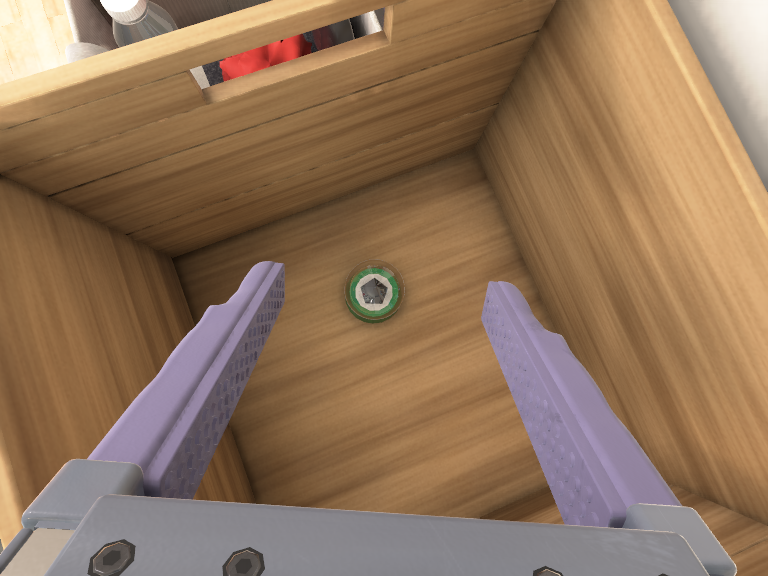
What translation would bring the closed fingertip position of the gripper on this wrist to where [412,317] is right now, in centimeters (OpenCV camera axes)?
(2.6, 2.6, 24.1)

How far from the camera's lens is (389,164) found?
39.0 cm

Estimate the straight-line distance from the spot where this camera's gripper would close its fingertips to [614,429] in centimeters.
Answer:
9.4

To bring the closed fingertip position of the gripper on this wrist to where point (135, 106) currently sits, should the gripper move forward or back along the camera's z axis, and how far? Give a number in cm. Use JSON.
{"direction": "forward", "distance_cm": 3.5}

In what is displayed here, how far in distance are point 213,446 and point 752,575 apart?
0.900 ft

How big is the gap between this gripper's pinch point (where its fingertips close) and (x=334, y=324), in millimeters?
243

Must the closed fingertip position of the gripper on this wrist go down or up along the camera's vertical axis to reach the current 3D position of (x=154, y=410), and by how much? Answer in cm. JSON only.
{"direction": "down", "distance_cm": 2.3}

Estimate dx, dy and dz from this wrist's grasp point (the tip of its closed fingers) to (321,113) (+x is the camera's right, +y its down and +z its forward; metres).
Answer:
(-0.039, -0.109, 0.101)

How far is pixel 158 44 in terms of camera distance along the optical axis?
18.2 cm

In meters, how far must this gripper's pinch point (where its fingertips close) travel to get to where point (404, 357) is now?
0.245

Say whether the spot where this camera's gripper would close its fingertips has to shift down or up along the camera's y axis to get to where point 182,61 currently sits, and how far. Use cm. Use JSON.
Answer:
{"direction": "up", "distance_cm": 9.9}

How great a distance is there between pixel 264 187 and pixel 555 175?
0.219 m

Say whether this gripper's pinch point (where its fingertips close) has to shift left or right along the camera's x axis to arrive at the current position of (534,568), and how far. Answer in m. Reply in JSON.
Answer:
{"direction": "right", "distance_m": 0.018}

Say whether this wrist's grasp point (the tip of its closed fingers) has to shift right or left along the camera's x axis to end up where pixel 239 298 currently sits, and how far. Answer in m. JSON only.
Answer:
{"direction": "left", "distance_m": 0.045}

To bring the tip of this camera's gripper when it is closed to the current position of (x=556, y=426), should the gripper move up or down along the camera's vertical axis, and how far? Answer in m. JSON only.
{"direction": "down", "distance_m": 0.030}

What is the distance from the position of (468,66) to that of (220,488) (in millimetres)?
341

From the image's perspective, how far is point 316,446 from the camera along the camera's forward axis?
1.276ft

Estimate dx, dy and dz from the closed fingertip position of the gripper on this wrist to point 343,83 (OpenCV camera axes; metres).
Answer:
(-0.024, -0.118, 0.080)

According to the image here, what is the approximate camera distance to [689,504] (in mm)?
290

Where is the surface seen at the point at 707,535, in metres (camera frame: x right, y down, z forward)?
(0.053, 0.040, 0.071)
